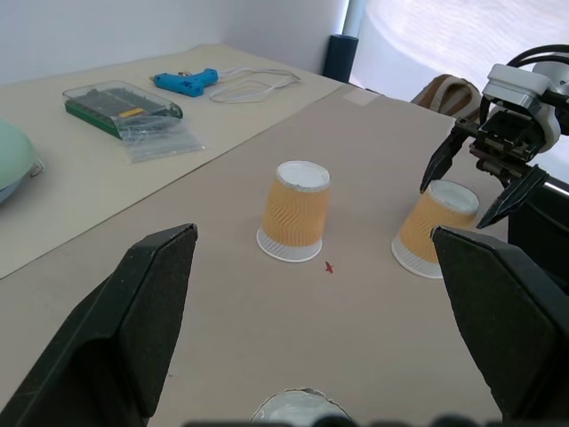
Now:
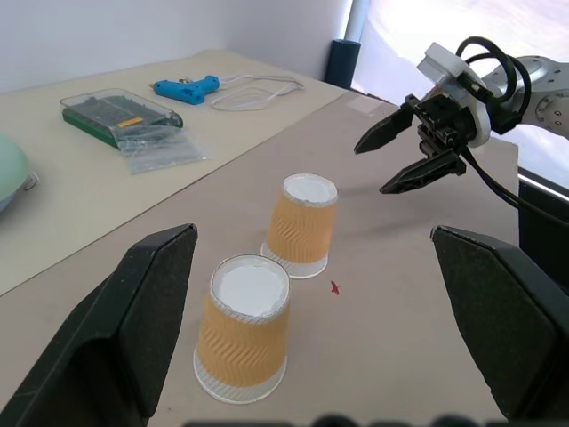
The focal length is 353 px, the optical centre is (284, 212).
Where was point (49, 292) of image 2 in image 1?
[55, 271]
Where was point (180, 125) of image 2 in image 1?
[179, 116]
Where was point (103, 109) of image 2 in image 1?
[105, 101]
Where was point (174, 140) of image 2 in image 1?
[174, 131]
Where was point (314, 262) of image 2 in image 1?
[308, 246]
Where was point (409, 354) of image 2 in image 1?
[397, 331]
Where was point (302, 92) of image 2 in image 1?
[300, 85]
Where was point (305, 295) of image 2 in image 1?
[299, 276]
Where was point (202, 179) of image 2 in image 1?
[201, 168]
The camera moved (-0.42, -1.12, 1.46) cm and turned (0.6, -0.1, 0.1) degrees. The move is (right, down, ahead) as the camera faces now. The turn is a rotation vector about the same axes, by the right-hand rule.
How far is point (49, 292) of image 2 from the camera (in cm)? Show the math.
In image 1: (55, 271)
Lens distortion: small
With the camera's turn undone = (55, 271) rotated by (-0.6, 0.1, -0.1) degrees = (56, 275)
Disparity in y = 275 - 292 = -17 px
Pixels from centre = 275 - 212 = 63 px
Depth = (focal length × move down - pixels from centre × move ahead) / disparity = (353 × (-1.12) - 63 × 1.46) / (-17) = (-395.36 - 91.98) / (-17) = -487.34 / (-17) = 28.7 cm
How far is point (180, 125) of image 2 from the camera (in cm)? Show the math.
In image 1: (179, 116)
Lens distortion: small
With the camera's turn undone = (179, 116) rotated by (-0.6, 0.1, -0.1) degrees = (180, 120)
Disparity in y = 120 - 125 = -5 px, too small to triangulate
Depth ≈ 53.9 cm
